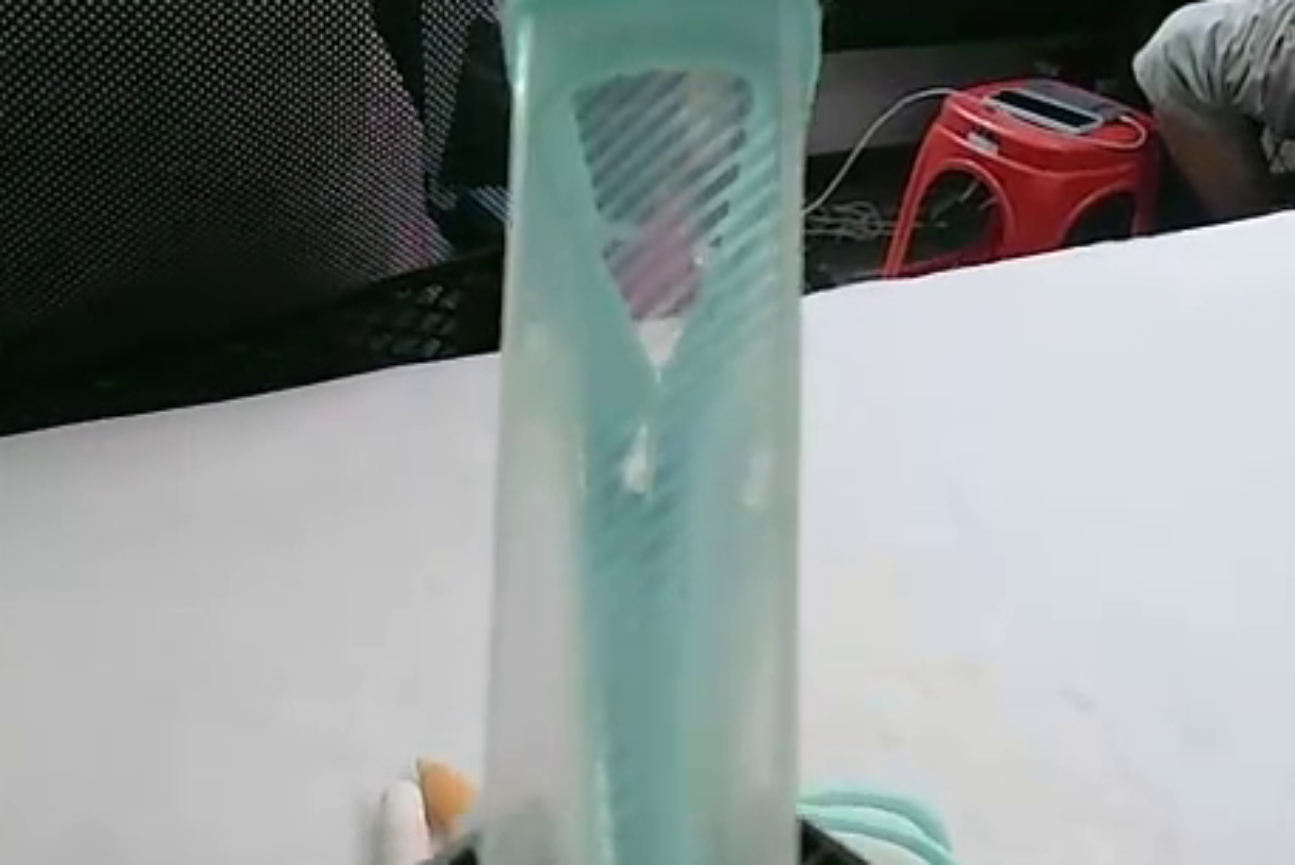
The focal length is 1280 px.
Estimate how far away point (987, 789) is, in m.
0.362
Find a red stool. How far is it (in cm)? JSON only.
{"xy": [1055, 154], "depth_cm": 162.4}
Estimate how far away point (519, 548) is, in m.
0.146
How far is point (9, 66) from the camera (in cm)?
53.0
